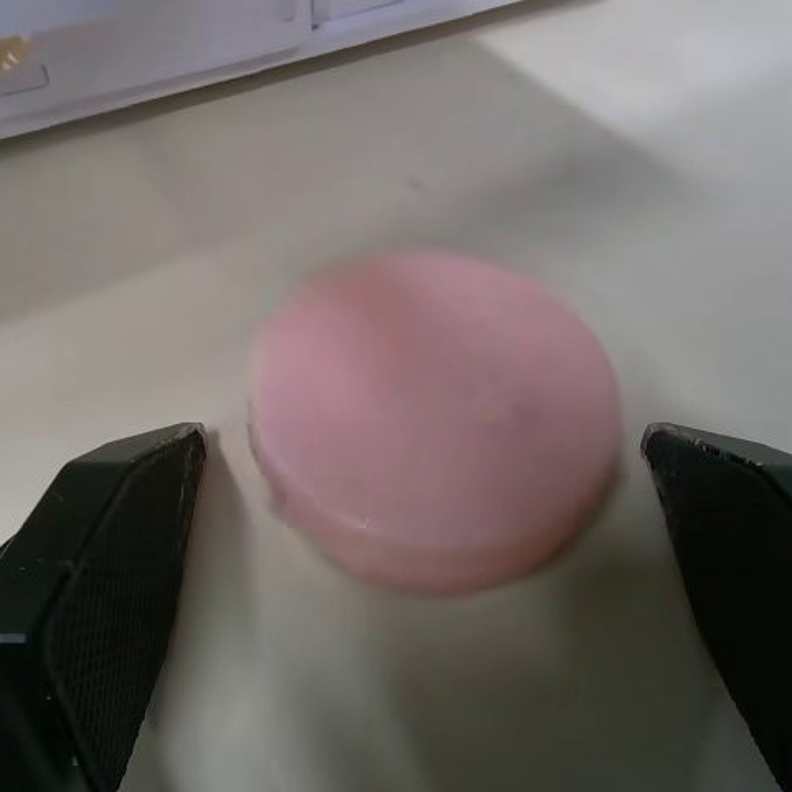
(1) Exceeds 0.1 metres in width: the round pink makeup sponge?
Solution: nope
